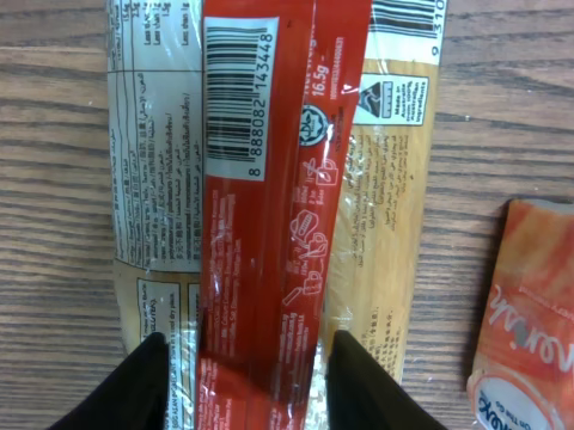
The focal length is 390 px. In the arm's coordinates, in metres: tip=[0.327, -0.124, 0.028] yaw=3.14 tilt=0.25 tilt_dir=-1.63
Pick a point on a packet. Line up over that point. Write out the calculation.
Packet: at (545, 382)
Spot straight below the gripper: (239, 353)
Gap right in the picture ≈ 0.081 m
Gap up in the picture ≈ -0.011 m
Picture right, in the arm's axes = (cos(yaw), sin(yaw)) = (cos(3.14), sin(3.14)) = (-1.000, 0.002)
Picture up, in the arm's axes = (-sin(yaw), cos(yaw)) = (-0.002, -1.000)
Move = gap right × picture right + gap up × picture up = 0.081 × (-1.000, 0.002) + (-0.011) × (-0.002, -1.000) = (-0.081, 0.011) m
Goal = tip + move = (0.327, -0.124) + (-0.081, 0.011) = (0.246, -0.113) m
Length of the move = √((-0.081)² + 0.011²) = 0.082 m
Lined up before moving (within 0.02 m)? 0.082 ≥ 0.02, so no
